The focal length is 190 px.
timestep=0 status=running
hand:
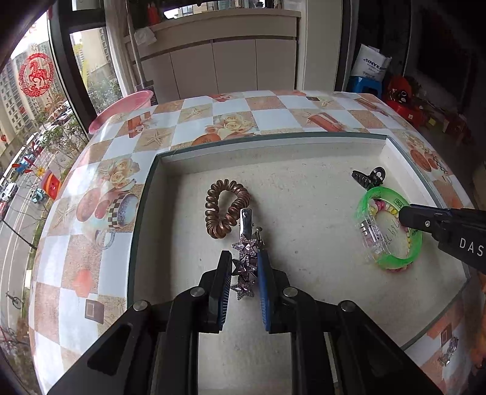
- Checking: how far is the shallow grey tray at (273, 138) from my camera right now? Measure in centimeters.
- about 18.2 centimetres
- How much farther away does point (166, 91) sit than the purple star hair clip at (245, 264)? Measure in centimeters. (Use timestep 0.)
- about 97.0 centimetres
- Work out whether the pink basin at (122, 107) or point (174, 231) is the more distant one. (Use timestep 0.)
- the pink basin at (122, 107)
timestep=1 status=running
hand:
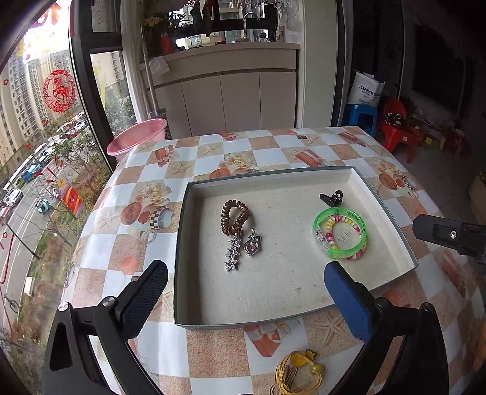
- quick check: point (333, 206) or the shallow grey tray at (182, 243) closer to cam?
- the shallow grey tray at (182, 243)
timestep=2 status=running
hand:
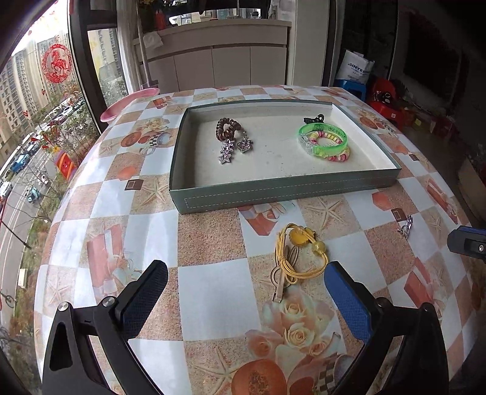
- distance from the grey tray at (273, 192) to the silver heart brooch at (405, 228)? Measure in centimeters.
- about 17.9 centimetres
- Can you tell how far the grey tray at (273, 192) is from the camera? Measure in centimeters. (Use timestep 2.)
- about 18.2 centimetres
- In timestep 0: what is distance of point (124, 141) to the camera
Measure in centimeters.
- about 25.5 centimetres
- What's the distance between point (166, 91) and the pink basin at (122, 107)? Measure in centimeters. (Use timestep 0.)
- about 41.4 centimetres
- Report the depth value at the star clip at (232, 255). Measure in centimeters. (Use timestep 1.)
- about 22.2 centimetres
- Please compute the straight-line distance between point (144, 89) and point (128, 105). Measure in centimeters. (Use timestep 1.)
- about 19.5 centimetres
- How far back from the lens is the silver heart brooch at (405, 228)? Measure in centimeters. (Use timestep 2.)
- about 17.1 centimetres
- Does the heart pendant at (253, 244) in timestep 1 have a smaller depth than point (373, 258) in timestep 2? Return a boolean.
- false
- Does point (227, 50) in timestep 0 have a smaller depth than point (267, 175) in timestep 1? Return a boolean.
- false
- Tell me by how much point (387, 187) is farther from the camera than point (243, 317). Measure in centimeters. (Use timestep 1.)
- about 12.5 centimetres
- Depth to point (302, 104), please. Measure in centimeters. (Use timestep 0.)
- about 29.8 centimetres
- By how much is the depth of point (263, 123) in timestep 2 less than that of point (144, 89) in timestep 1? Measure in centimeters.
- 76.8 centimetres
